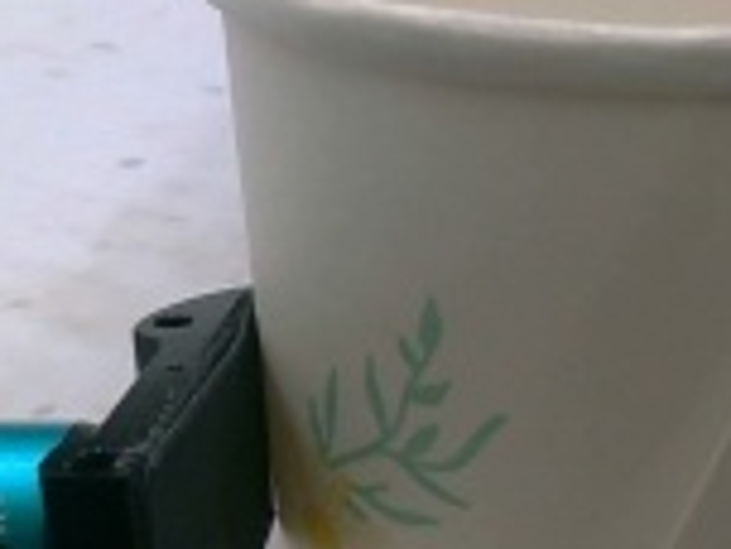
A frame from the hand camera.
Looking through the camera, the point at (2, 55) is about 26.8 cm away.
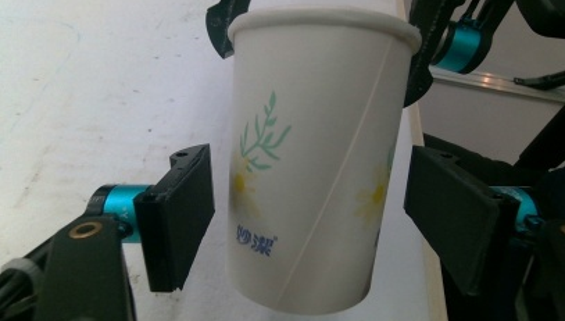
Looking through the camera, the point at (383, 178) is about 8.5 cm away.
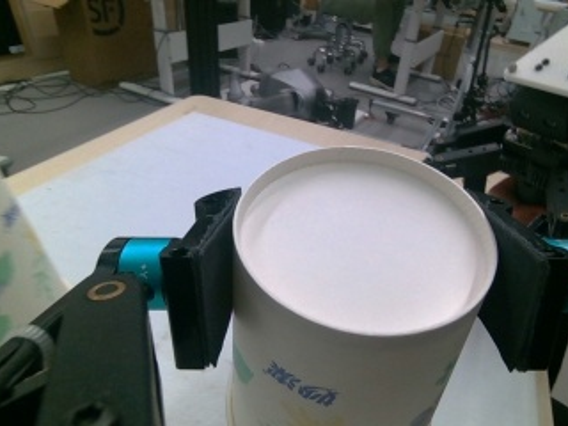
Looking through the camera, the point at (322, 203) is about 9.6 cm away.
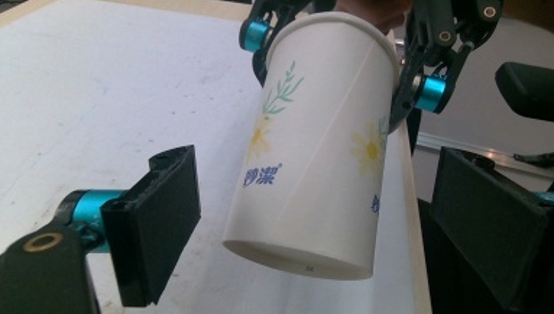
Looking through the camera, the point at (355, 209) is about 8.5 cm away.
